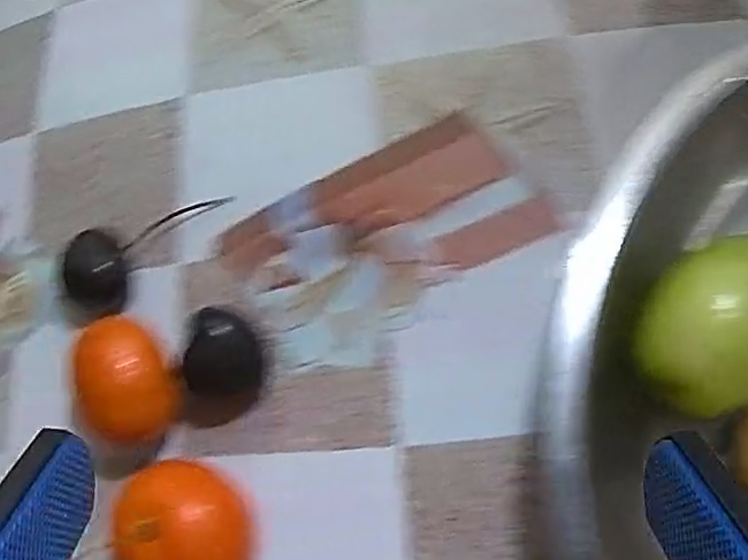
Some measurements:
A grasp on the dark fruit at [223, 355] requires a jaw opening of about 0.023 m.
